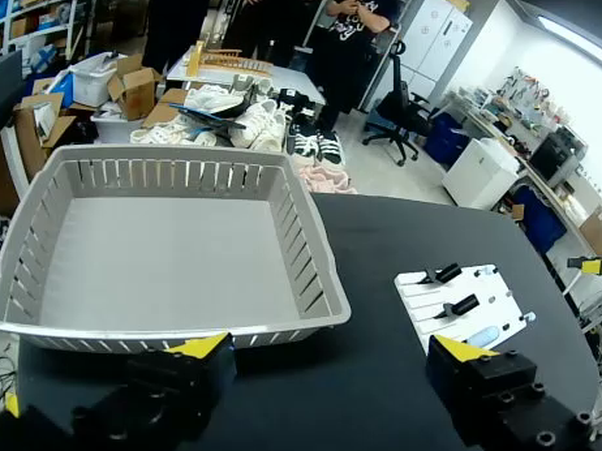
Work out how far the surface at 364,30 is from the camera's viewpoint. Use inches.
Its depth is about 53.6 inches.
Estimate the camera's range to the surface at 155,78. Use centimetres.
Maybe 119.8 centimetres.
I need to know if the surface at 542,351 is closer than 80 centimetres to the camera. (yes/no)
Yes
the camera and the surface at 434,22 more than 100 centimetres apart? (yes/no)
Yes
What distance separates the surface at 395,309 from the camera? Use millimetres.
Looks like 343 millimetres.
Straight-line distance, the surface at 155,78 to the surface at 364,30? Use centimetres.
Around 124.8 centimetres, point to point.
